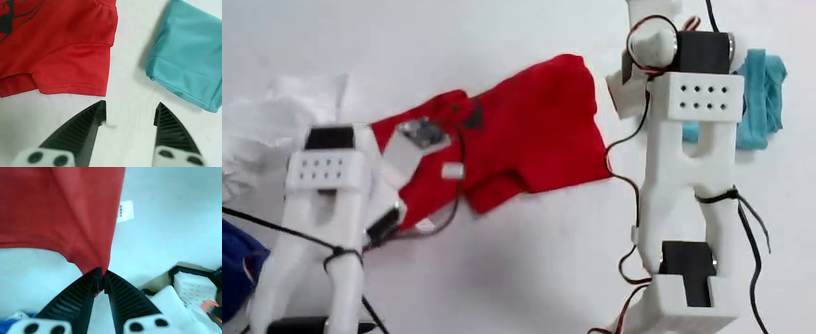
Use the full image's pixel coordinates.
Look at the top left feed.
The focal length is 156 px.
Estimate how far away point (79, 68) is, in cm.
25.0
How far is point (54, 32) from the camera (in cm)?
24.2
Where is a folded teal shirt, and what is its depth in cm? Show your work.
Location: (189, 57)
Edges: (177, 95), (212, 15)
Size in the image = sqrt((212 - 177)**2 + (95 - 15)**2) = 87 px
Actual size ~ 13.8 cm
Depth = focal length * actual size / size in the image = 156 * 13.8 / 87 = 24.7 cm
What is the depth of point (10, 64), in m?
0.238
